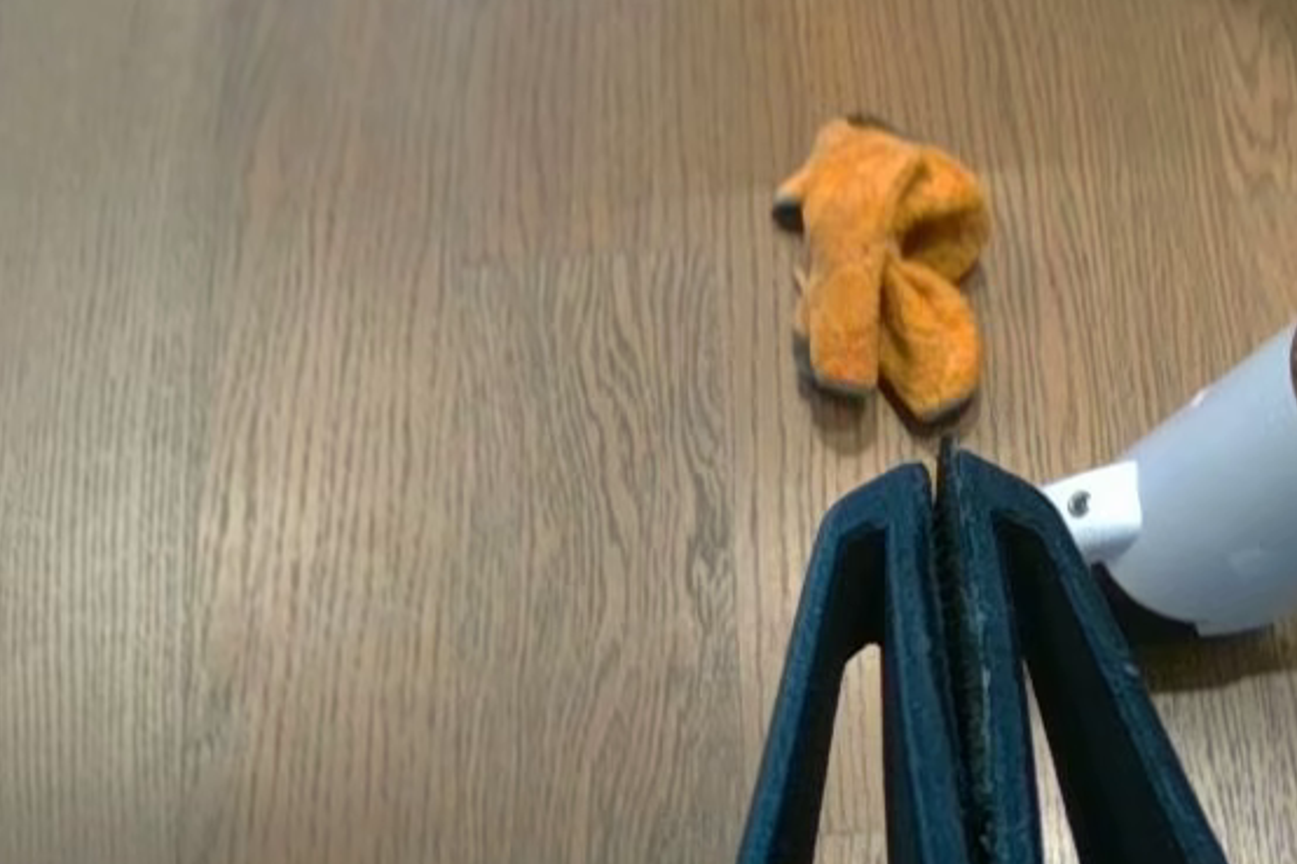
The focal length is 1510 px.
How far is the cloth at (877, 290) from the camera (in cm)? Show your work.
True span ≈ 12.8 cm
Endpoints: (872, 396), (886, 127)
Apparent span = √((886 − 872)² + (396 − 127)²) = 269 px
Distance = focal length × true span / apparent span = 1510 × 12.8 / 269 = 71.9 cm
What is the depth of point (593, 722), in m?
0.67
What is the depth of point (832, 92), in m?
0.78
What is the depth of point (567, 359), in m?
0.73
